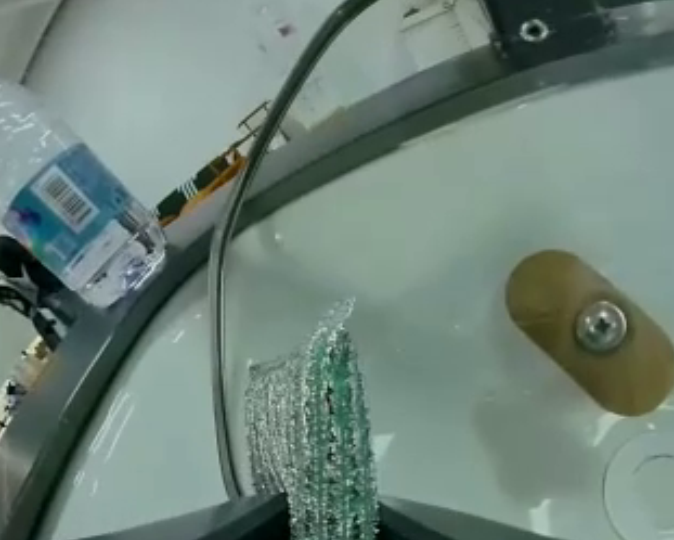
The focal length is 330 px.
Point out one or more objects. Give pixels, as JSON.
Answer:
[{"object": "knob", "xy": [592, 332]}]

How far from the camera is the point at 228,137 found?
2727 mm

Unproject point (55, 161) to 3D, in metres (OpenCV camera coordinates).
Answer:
(-0.161, -0.070, 0.155)

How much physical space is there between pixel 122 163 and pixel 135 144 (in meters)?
0.30

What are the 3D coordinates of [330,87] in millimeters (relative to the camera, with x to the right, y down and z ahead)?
(-37, -1176, 2038)

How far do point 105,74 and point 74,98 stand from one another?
49.5cm

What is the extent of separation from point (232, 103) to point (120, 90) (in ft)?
3.62

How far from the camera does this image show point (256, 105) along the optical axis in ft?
8.30

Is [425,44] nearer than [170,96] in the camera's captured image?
Yes

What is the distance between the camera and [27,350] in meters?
2.49

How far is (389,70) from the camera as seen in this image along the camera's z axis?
2.24 metres

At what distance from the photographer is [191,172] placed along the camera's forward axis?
2.97 metres

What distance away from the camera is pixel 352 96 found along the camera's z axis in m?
2.40

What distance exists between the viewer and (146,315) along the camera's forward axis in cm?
15.8

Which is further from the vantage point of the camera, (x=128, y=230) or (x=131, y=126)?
(x=131, y=126)

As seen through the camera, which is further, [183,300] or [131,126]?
[131,126]

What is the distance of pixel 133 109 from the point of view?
2.62m

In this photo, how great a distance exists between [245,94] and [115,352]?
9.268ft
